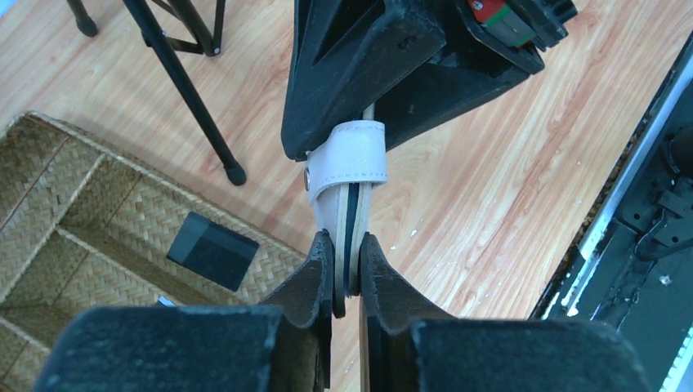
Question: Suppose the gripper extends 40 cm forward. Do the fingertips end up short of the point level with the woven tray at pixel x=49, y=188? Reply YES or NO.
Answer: NO

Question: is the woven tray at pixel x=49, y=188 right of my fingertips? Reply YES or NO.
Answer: NO

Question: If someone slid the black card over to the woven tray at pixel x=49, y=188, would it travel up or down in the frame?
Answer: up

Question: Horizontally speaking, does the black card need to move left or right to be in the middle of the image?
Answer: right

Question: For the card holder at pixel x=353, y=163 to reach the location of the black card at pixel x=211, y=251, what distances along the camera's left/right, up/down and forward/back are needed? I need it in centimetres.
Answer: left: 14.6 cm, down: 6.5 cm and forward: 24.0 cm

